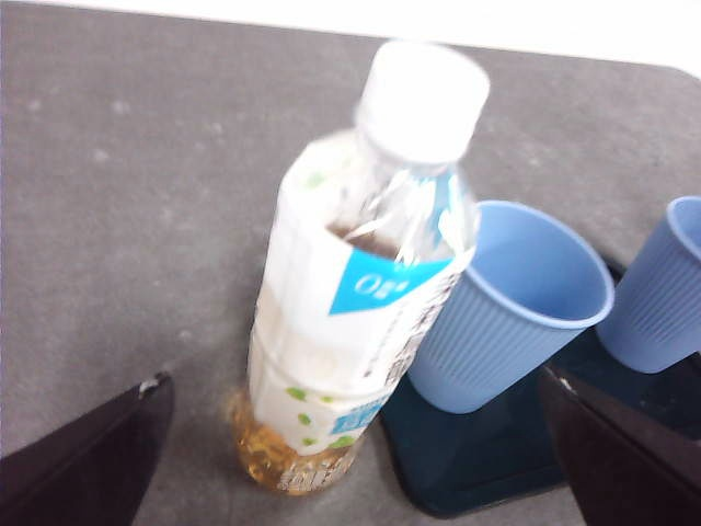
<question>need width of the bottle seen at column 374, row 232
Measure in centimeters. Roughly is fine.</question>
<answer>6 cm.</answer>
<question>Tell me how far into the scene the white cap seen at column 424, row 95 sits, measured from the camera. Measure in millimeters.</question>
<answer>121 mm.</answer>
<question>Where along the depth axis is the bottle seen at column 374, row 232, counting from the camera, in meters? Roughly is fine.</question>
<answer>0.13 m.</answer>
